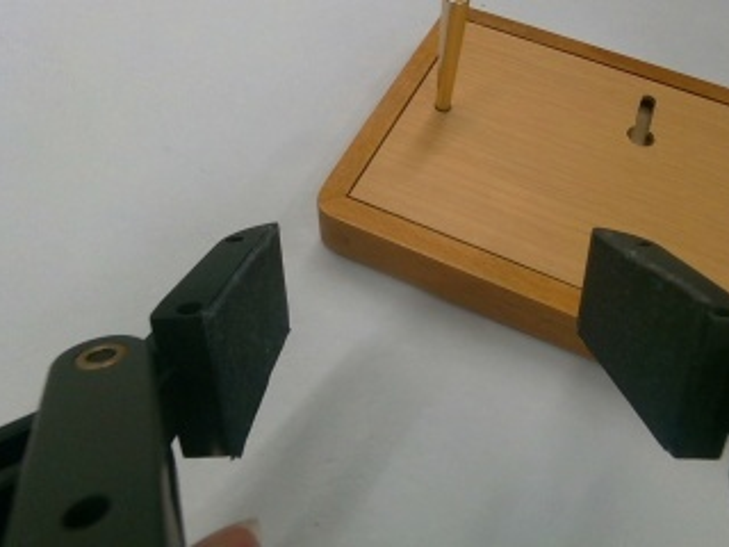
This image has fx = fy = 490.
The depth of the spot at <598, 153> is 15.7 cm.
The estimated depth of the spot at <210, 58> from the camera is 21.3 cm.
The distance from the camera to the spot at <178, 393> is 7.6 cm.
